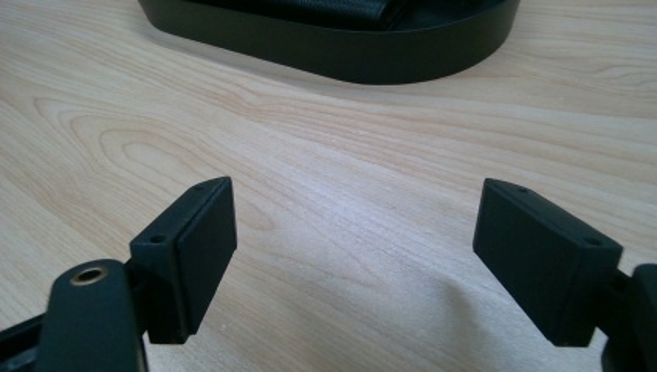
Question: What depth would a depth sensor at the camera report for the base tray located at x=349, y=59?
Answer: 177 millimetres.

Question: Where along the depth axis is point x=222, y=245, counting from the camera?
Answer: 89 millimetres.

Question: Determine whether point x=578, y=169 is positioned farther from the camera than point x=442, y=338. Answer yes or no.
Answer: Yes.

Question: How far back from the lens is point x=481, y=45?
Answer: 176 millimetres.

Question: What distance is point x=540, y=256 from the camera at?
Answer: 72 millimetres.

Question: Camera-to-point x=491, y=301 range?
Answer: 110 millimetres.

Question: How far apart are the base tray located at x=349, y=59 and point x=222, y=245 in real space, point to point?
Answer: 126 millimetres.

